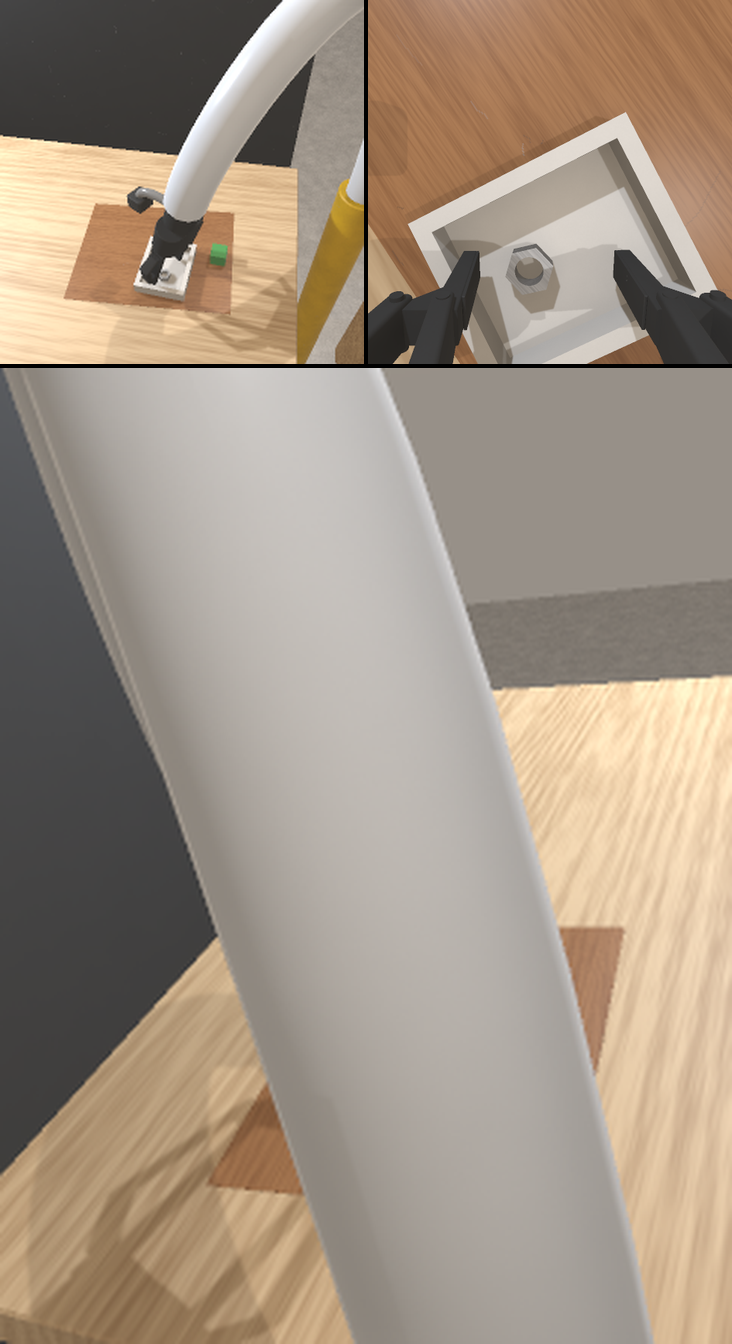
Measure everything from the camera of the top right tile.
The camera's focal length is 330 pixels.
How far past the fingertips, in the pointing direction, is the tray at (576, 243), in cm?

1.0 cm

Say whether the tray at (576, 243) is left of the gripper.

no

